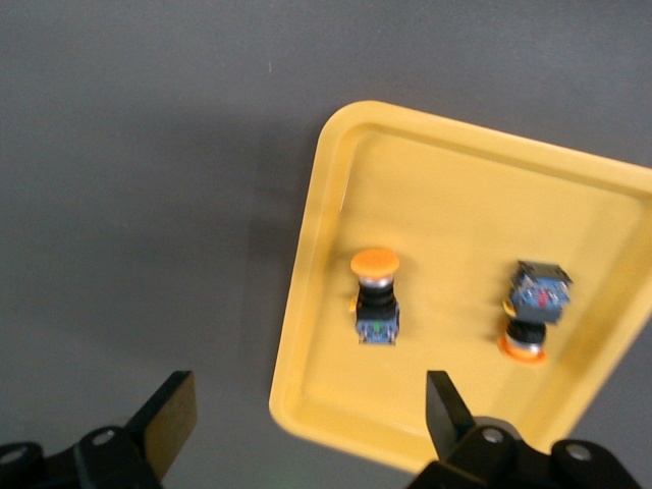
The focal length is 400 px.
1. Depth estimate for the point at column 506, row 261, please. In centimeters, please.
About 31.8 centimeters.
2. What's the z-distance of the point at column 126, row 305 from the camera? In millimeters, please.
About 418 millimeters.
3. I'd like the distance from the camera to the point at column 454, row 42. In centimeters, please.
About 26.6 centimeters.
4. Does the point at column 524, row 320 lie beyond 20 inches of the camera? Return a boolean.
False
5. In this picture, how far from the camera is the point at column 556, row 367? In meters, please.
About 0.344 meters.
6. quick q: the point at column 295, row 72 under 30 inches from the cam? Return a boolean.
True
